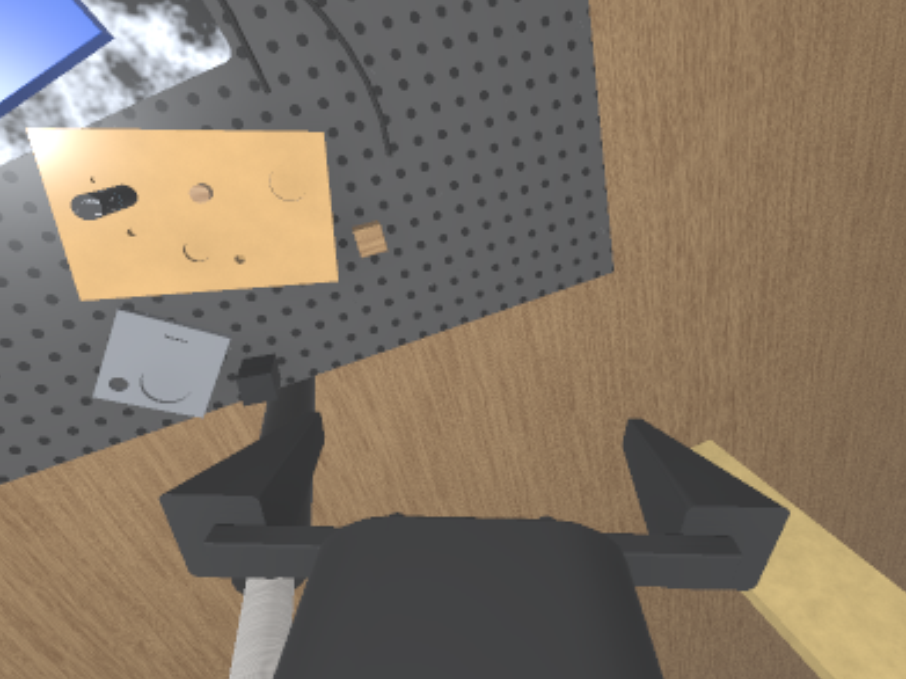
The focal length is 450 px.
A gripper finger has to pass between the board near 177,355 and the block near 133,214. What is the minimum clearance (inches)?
0.7
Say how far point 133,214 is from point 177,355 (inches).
5.6
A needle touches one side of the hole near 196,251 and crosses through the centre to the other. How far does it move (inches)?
0.8
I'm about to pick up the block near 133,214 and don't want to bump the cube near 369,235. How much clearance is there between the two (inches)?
0.7
